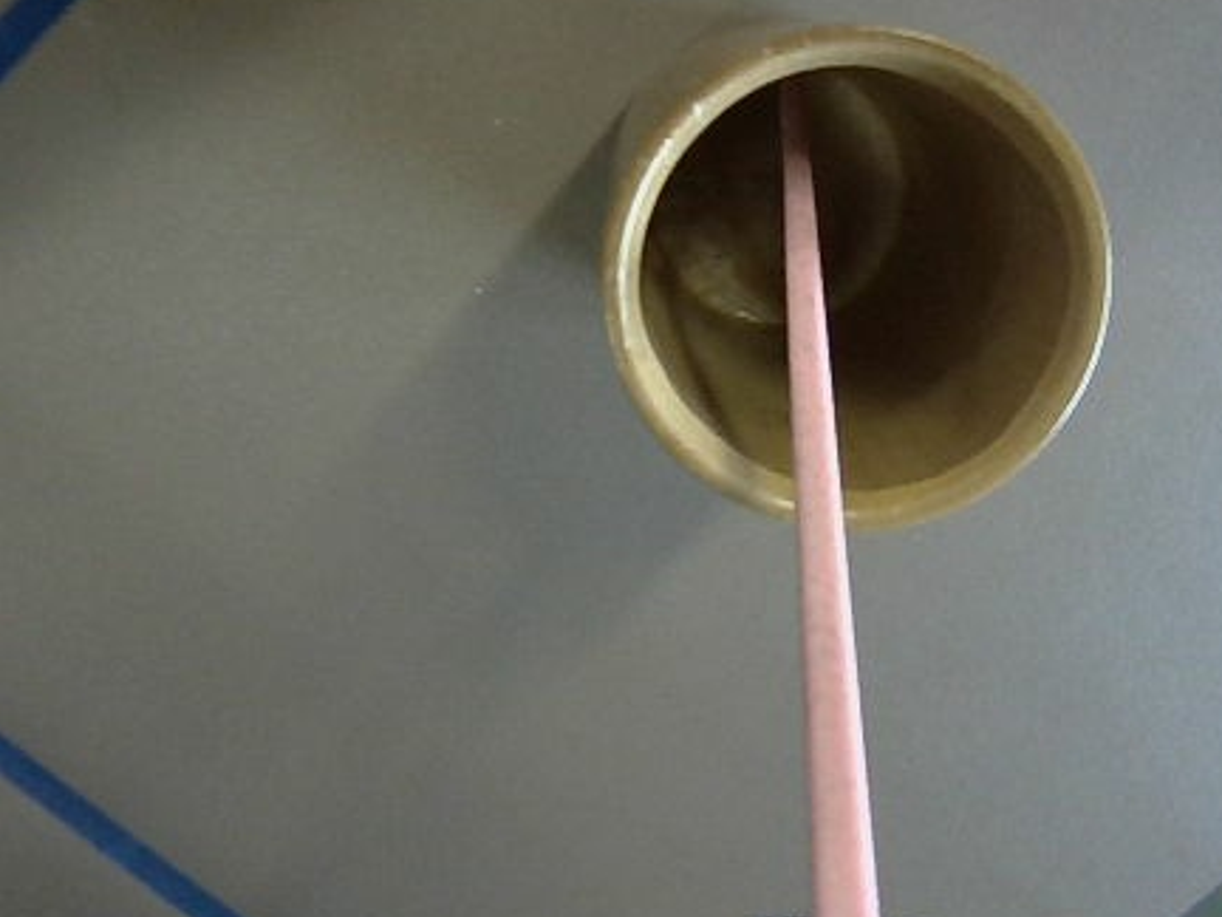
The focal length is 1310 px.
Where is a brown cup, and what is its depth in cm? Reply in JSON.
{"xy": [1062, 270], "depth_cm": 23.0}
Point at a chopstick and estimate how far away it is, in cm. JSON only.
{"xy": [816, 553], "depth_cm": 17.0}
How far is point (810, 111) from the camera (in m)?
0.310
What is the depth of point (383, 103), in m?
0.324
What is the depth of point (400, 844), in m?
0.368
